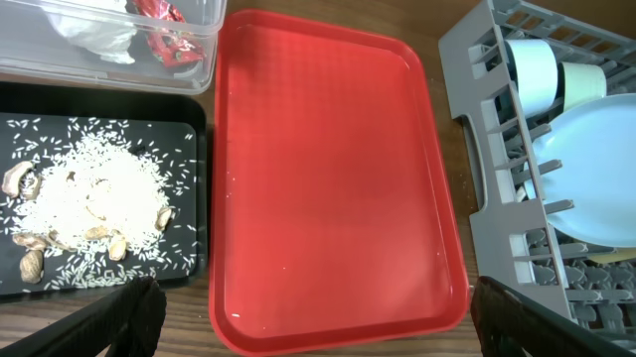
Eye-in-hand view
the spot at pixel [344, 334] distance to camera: 333 mm
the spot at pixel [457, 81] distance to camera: 489 mm
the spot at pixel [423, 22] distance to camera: 545 mm
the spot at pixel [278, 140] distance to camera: 384 mm
